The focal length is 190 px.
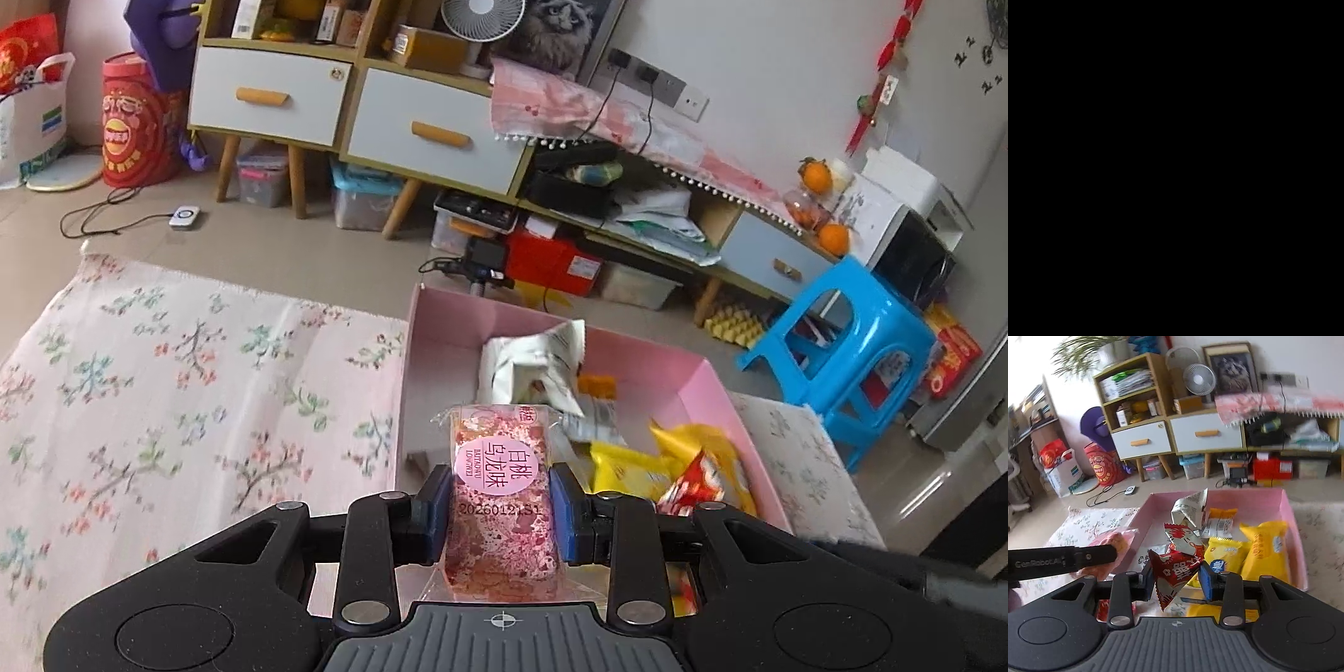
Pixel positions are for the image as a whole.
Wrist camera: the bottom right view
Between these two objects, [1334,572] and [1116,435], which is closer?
[1334,572]

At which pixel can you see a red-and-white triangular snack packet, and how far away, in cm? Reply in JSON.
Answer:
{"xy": [1176, 575], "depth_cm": 11.9}

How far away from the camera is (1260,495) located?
0.308 meters

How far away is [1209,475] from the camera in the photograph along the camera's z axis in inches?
45.61

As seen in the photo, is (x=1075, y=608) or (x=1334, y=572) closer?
(x=1075, y=608)

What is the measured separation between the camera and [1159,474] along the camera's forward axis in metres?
1.251

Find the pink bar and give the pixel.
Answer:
[1120, 540]

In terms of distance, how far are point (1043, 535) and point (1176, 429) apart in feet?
3.749

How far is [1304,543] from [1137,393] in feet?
3.344

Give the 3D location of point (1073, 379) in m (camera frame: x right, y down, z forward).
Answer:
(-0.777, -0.961, 1.081)

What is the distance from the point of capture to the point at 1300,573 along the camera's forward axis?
0.557 ft

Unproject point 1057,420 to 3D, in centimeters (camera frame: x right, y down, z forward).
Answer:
(-113.2, -82.5, 147.0)

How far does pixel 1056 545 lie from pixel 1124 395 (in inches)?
35.41

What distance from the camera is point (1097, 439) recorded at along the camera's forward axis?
117.2cm

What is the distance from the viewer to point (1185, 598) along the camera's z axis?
19.9cm

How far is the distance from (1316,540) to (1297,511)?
0.076 m

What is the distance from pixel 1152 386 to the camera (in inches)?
34.18

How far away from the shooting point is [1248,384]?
92.1 cm

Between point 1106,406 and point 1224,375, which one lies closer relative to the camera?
point 1224,375
